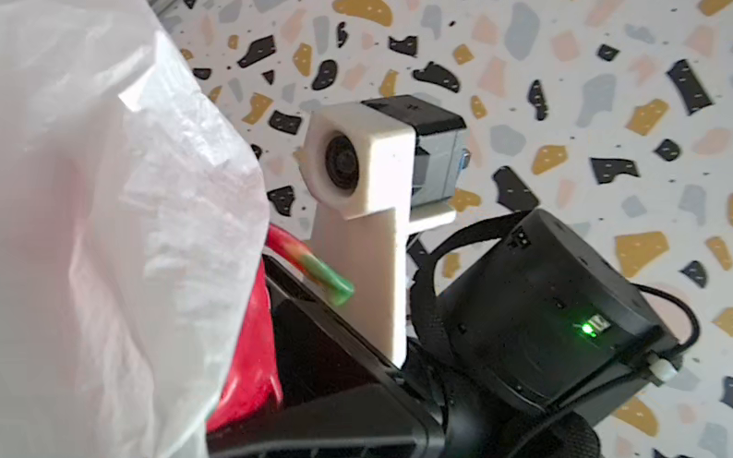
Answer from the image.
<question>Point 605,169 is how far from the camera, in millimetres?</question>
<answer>820 mm</answer>
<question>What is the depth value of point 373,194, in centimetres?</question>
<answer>21.3 cm</answer>
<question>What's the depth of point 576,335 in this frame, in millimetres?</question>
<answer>278 mm</answer>
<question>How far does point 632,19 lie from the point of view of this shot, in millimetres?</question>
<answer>801 mm</answer>
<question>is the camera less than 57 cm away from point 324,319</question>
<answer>Yes</answer>
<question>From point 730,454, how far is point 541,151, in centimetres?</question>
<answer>33.8 cm</answer>
